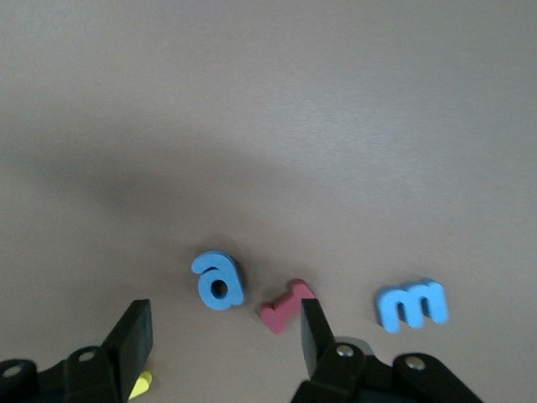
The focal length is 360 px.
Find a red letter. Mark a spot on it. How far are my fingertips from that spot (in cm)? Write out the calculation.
Where the fingertips would meet: at (225, 313), depth ≈ 16.4 cm
Red letter: at (283, 305), depth ≈ 20.5 cm
Ahead = object depth - fingertip depth = 20.5 - 16.4 = 4.1 cm
Right of the fingertips ≈ 3.0 cm
Down from the fingertips ≈ 1.1 cm
Straight-line distance = sqrt(ahead^2 + right^2 + down^2) = sqrt(4.1^2 + 3.0^2 + 1.1^2) = 5.2 cm
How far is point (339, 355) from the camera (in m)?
0.11
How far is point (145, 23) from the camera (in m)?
0.20
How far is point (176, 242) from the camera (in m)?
0.21
